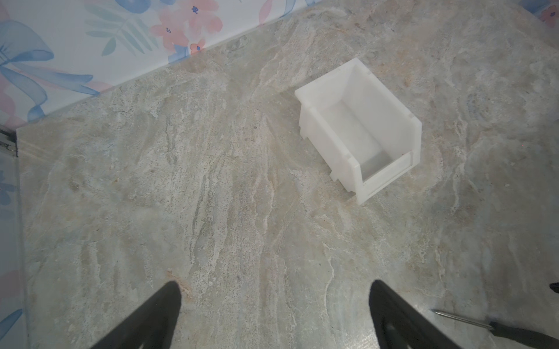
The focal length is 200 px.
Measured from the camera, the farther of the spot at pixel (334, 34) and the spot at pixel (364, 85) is the spot at pixel (334, 34).
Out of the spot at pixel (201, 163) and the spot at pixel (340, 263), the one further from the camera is the spot at pixel (201, 163).
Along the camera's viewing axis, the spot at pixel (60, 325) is 10.6 inches out.
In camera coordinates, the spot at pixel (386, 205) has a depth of 12.1 inches.
